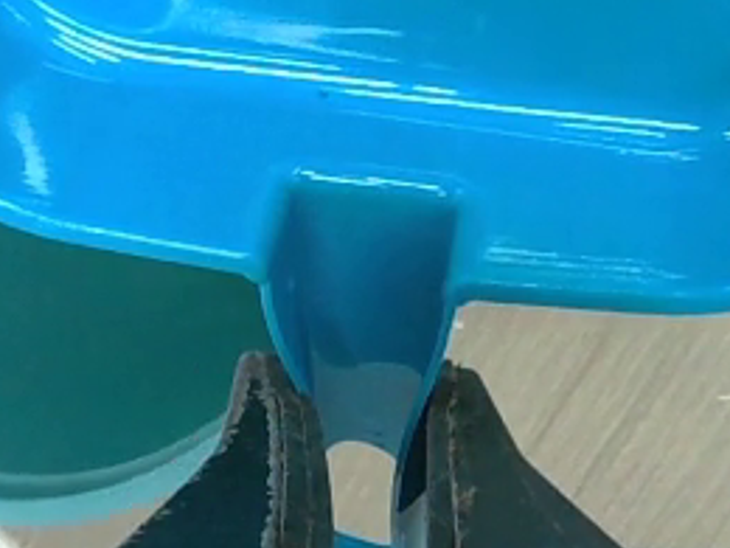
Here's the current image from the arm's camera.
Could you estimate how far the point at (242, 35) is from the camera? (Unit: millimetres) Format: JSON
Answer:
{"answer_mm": 126}
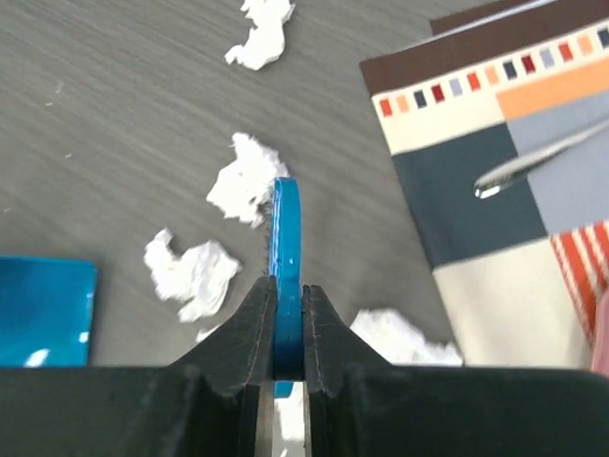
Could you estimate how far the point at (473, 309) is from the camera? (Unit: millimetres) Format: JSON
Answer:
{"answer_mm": 322}
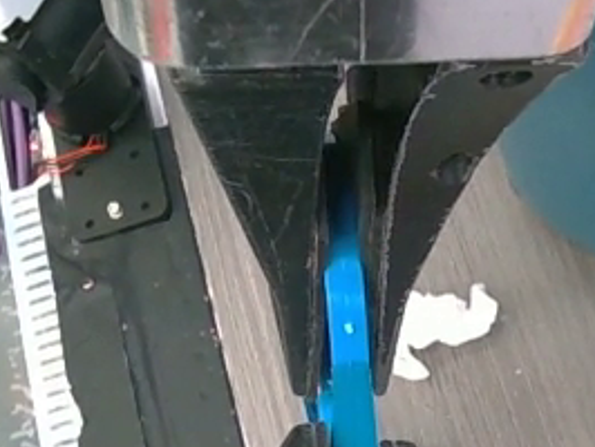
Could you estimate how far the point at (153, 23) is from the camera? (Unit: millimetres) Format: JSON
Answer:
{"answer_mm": 118}
